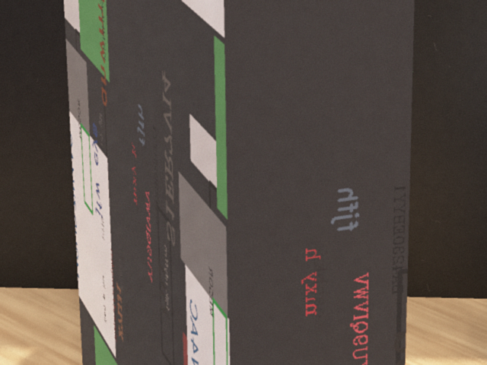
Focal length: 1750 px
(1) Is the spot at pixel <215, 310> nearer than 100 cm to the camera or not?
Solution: yes
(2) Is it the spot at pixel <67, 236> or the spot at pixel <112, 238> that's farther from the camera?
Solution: the spot at pixel <67, 236>
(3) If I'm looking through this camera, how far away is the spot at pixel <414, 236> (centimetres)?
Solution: 72.0 cm
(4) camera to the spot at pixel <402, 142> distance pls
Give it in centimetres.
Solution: 46.1 cm
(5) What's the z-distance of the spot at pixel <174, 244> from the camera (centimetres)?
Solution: 50.6 cm
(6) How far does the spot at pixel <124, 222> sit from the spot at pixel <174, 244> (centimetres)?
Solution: 6.0 cm
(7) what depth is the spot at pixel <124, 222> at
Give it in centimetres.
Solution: 56.4 cm
